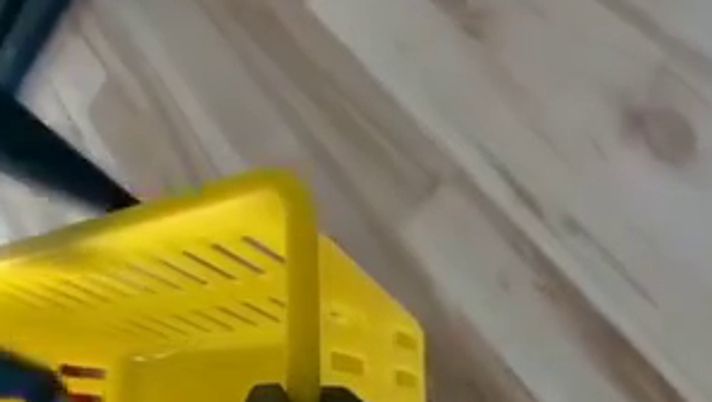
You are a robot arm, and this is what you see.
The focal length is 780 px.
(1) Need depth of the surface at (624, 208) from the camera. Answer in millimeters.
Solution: 329
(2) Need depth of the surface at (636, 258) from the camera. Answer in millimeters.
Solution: 321
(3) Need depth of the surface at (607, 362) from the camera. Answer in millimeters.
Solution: 318
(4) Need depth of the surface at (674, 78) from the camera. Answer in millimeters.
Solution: 330
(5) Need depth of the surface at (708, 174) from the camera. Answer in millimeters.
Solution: 315
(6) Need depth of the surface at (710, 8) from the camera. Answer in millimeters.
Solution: 329
